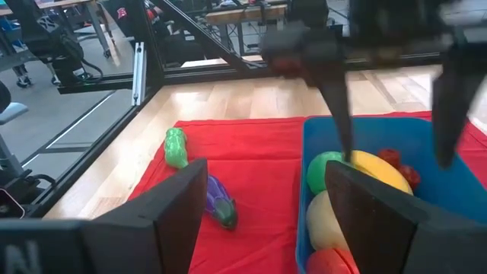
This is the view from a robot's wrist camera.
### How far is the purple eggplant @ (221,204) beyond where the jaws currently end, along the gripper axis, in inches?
4.2 in

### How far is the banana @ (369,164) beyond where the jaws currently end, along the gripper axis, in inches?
4.9 in

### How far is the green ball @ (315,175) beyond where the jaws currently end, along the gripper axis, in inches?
4.6 in

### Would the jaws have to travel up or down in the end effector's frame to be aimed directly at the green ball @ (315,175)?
Down

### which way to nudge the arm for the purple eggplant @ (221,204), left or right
Left

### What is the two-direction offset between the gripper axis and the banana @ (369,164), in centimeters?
Right by 11.7 cm; down by 5.8 cm

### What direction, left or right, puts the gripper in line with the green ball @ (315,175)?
Right

